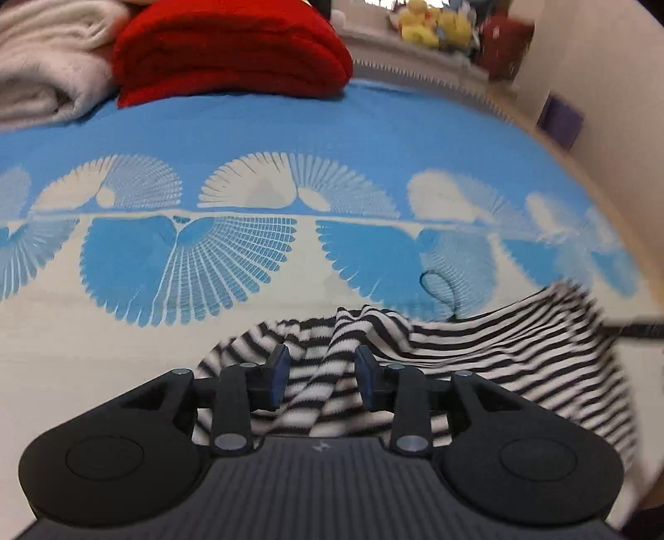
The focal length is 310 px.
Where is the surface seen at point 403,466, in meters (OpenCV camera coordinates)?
(0.015, 0.038, 0.053)

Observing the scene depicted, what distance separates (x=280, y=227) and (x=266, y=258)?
0.176ft

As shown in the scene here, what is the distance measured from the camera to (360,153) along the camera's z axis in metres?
0.529

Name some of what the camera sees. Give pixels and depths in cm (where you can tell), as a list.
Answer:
- folded red knit (233, 50): 50.2 cm
- white fleecy blanket (46, 62)
- bed cover (374, 137): 58.4 cm
- bedspread (291, 133): 52.7 cm
- black-and-white striped garment (477, 345)

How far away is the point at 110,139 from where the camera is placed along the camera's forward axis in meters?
0.430

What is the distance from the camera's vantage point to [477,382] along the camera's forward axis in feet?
0.291

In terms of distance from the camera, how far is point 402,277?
14.30 inches

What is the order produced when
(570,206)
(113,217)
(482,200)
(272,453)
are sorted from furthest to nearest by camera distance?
(570,206) > (482,200) > (113,217) > (272,453)

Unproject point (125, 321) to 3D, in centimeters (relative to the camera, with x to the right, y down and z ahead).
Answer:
(-19.7, 4.2, 25.5)

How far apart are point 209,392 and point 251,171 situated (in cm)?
40.1

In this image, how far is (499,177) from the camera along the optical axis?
2.024ft

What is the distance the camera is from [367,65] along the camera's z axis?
100.5 cm

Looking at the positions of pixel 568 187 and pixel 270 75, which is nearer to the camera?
pixel 270 75

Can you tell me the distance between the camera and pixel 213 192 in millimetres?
388

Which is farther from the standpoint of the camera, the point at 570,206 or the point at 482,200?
the point at 570,206

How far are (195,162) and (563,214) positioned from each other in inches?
32.07

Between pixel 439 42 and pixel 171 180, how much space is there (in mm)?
1326

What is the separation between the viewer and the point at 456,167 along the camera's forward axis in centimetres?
58.4
